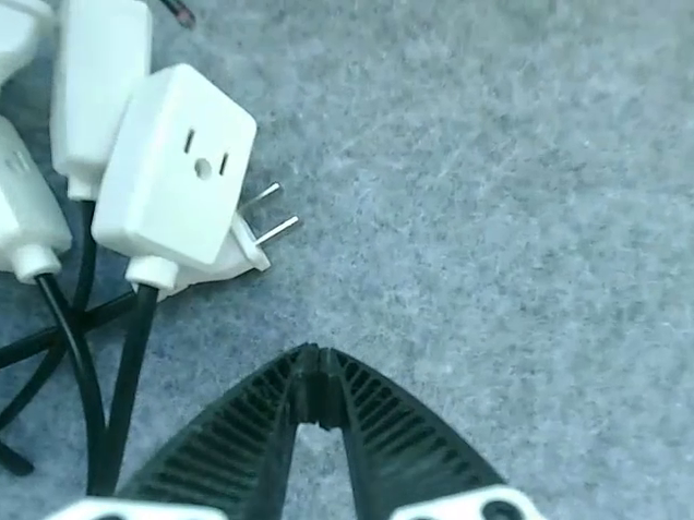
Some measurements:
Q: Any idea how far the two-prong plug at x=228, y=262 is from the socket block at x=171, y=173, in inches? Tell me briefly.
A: They're about 1.2 in apart.
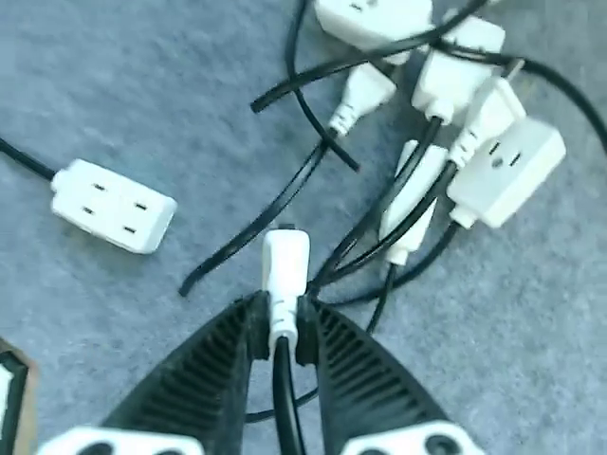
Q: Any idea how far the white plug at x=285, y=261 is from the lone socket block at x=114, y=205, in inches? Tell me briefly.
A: They're about 4.4 in apart.
